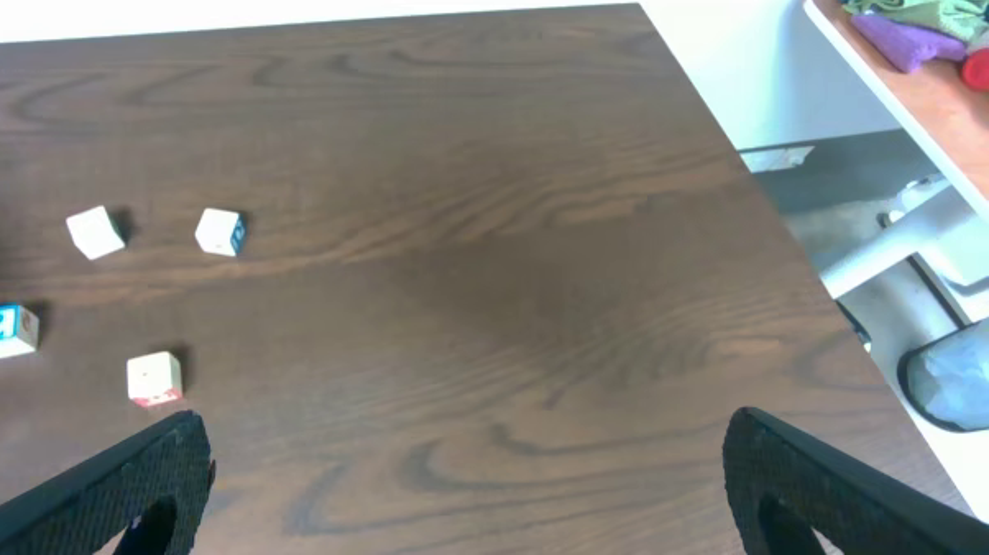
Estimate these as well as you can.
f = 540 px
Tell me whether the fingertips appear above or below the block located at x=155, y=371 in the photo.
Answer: below
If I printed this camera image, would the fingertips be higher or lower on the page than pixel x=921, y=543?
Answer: higher
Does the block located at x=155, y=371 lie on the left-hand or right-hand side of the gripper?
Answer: left
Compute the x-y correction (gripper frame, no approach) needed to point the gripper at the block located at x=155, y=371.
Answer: left by 23.6 cm, down by 18.0 cm
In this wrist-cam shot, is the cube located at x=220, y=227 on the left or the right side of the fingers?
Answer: left
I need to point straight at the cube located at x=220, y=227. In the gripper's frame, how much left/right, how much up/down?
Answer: left by 21.6 cm, down by 10.3 cm
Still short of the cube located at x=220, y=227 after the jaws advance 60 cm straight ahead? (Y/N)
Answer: N
